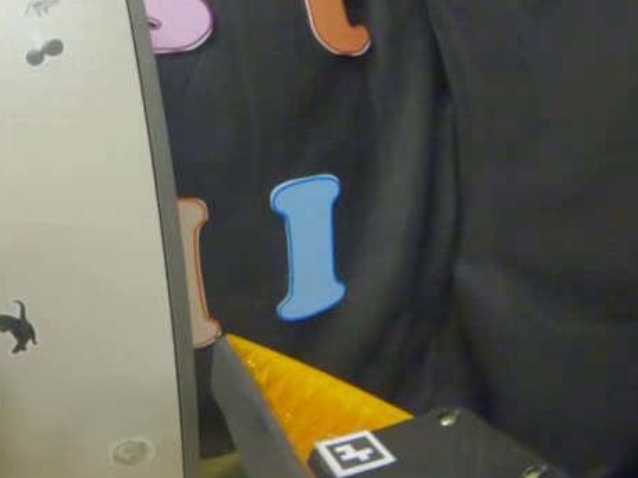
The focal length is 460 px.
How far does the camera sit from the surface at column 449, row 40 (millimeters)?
It's 920 millimeters away.
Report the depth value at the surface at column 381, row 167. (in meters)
About 0.900 meters from the camera.
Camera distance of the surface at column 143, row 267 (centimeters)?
Approximately 36.3 centimeters.
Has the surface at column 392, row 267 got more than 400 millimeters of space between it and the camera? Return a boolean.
true
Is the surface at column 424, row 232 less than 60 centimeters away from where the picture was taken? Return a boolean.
false
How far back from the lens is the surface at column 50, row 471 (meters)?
0.342 meters, roughly.
